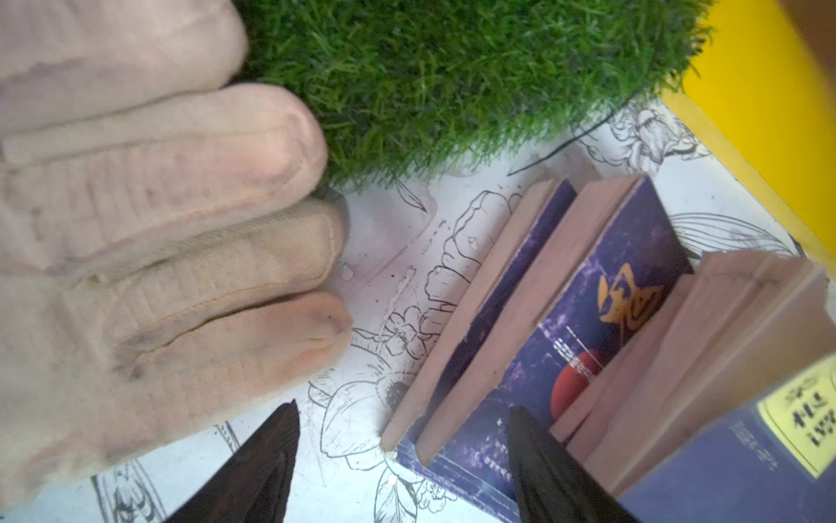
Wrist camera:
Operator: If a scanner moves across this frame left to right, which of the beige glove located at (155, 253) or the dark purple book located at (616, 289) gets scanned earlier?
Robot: The beige glove
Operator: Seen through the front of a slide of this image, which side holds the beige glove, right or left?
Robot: Left
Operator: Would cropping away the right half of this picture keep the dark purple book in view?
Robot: No
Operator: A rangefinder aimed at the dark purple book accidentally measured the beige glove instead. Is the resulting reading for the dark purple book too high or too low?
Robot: Too low
